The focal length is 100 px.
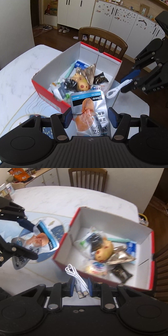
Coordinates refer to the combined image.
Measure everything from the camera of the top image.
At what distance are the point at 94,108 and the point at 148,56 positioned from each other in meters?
0.14

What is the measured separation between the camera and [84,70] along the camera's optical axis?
385 millimetres

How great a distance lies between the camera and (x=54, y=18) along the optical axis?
208.4 cm

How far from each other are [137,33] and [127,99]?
156.6cm

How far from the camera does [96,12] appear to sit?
1496mm

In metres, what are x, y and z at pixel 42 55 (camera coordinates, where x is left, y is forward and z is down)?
(0.233, 0.490, -0.159)

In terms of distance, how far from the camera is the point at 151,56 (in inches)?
5.52

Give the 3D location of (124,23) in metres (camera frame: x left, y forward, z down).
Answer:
(-0.702, 1.380, -1.084)

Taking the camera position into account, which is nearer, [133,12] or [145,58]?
[145,58]

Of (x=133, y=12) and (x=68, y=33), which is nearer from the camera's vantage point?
(x=133, y=12)

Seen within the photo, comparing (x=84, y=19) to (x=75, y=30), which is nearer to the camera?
(x=84, y=19)

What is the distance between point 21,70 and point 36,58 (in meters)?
0.11

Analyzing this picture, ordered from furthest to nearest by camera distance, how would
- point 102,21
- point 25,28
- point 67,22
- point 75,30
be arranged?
point 75,30 > point 67,22 > point 102,21 > point 25,28

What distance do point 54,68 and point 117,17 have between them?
1.68 m

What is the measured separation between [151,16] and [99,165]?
2.10m

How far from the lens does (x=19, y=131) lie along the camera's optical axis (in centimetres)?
5.7

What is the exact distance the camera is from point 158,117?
3.877 feet

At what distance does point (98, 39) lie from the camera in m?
1.89

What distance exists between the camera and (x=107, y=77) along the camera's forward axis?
0.44 metres

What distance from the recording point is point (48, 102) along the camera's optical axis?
0.33 metres

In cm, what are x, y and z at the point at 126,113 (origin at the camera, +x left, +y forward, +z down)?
(-16.9, 34.9, 11.7)

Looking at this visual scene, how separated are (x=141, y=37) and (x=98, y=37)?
0.89 m

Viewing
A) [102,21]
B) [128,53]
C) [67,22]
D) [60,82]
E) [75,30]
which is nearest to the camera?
[60,82]
